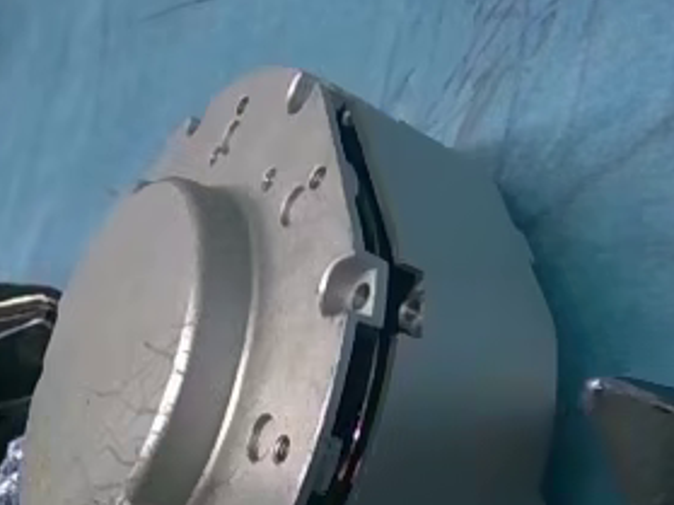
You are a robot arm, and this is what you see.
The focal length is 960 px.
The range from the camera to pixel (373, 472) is 9.7 cm.
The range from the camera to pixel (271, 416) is 10.1 cm.
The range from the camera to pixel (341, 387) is 9.7 cm.
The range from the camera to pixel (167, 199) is 12.4 cm.
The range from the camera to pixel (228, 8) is 24.0 cm.
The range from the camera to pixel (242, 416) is 10.5 cm.
